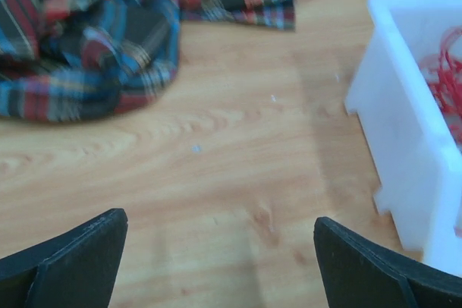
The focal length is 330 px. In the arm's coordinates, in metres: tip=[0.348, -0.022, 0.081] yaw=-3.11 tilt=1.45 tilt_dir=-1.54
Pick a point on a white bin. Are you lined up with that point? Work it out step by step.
White bin: pixel (420, 165)
Going straight down, the gripper lands at: (224, 269)
Error right in the picture ≈ 0.109 m
Error up in the picture ≈ 0.041 m
Picture right, in the arm's axes = (cos(yaw), sin(yaw)) = (cos(-3.11), sin(-3.11)) = (-1.000, -0.032)
Picture up, in the arm's axes = (-sin(yaw), cos(yaw)) = (0.032, -1.000)
Move = error right × picture right + error up × picture up = 0.109 × (-1.000, -0.032) + 0.041 × (0.032, -1.000) = (-0.108, -0.044) m
Target = tip + move = (0.348, -0.022) + (-0.108, -0.044) = (0.240, -0.066) m
Distance to move = √((-0.108)² + (-0.044)²) = 0.117 m
Lined up (within 0.02 m)? 0.117 ≥ 0.02, so no
